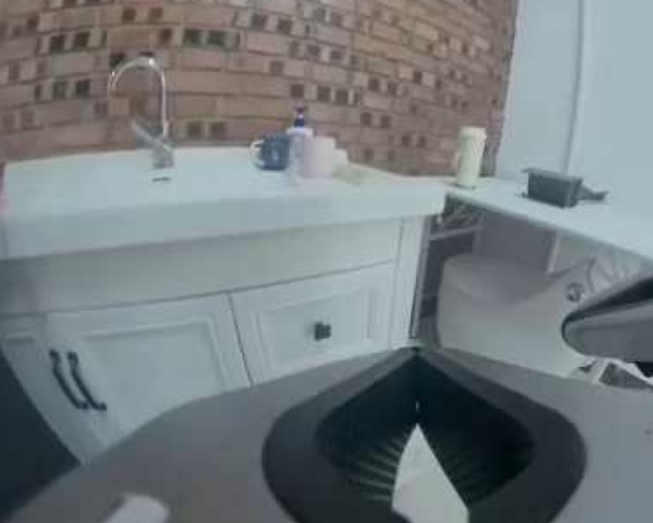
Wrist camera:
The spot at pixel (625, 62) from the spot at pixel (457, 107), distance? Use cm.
about 75.0cm
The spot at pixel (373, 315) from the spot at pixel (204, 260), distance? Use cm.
about 32.7cm
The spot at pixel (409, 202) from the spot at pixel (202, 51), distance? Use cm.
about 70.3cm
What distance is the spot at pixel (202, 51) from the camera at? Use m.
about 0.605m
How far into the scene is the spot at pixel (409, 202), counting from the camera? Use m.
about 0.415m
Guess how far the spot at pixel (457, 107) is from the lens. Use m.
about 0.910m
